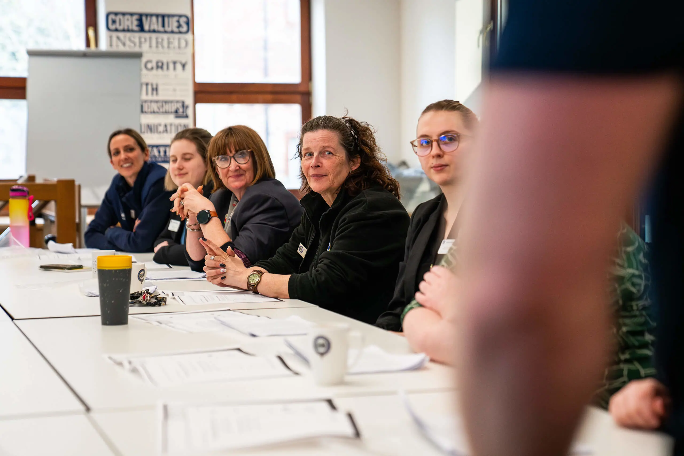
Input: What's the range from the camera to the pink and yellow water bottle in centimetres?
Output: 363
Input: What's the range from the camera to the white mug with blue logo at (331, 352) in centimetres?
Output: 160
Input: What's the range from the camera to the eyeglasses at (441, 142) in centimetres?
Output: 252
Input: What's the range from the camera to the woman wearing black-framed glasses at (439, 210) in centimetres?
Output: 244
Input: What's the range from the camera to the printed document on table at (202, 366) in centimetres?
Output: 169
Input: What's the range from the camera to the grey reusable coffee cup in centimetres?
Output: 201
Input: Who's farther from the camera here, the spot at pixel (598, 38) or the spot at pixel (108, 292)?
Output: spot at pixel (108, 292)
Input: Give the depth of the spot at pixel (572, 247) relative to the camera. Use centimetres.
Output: 101
